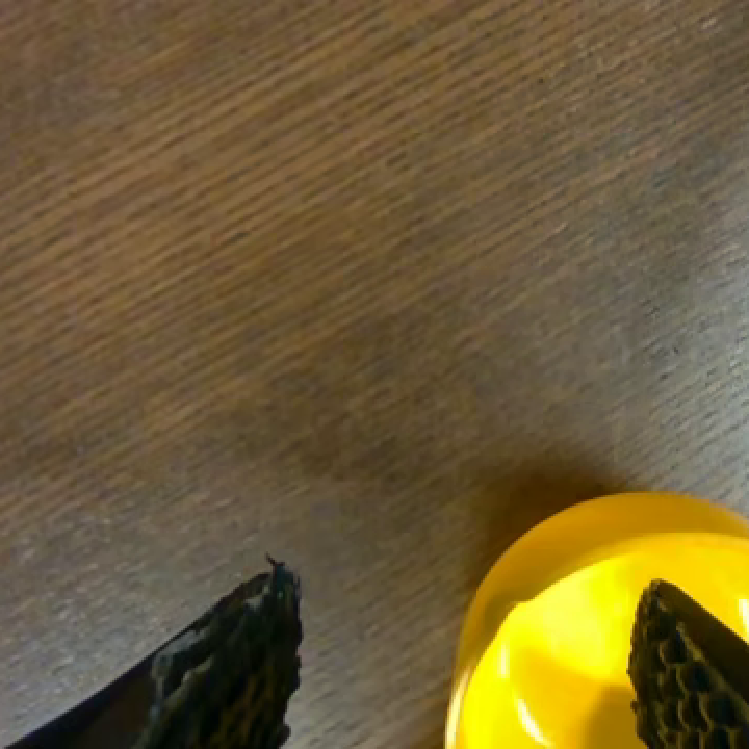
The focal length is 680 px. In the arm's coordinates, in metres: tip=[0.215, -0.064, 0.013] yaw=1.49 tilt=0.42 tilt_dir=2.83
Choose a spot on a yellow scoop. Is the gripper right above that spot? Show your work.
Yellow scoop: at (544, 693)
Spot straight below the gripper: (457, 554)
Error right in the picture ≈ 0.015 m
Error up in the picture ≈ -0.025 m
Picture right, in the arm's axes = (cos(yaw), sin(yaw)) = (cos(1.49), sin(1.49)) = (0.081, 0.997)
Picture up, in the arm's axes = (-sin(yaw), cos(yaw)) = (-0.997, 0.081)
Move = error right × picture right + error up × picture up = 0.015 × (0.081, 0.997) + (-0.025) × (-0.997, 0.081) = (0.026, 0.013) m
Target = tip + move = (0.215, -0.064) + (0.026, 0.013) = (0.241, -0.051) m
Length of the move = √(0.026² + 0.013²) = 0.029 m
Lined up (within 0.02 m)? 0.029 ≥ 0.02, so no
